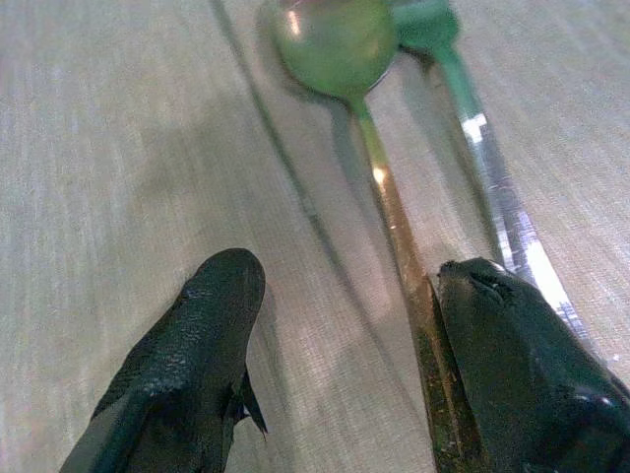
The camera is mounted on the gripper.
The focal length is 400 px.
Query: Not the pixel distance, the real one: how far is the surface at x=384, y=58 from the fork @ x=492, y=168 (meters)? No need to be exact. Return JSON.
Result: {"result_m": 0.05}
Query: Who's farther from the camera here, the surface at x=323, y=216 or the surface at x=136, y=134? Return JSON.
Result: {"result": "surface at x=136, y=134"}
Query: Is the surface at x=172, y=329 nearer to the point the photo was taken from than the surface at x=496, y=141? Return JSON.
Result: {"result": true}
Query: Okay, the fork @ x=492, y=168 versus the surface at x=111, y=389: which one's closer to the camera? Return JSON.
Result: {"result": "surface at x=111, y=389"}
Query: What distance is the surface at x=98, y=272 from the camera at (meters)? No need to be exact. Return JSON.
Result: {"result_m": 0.12}
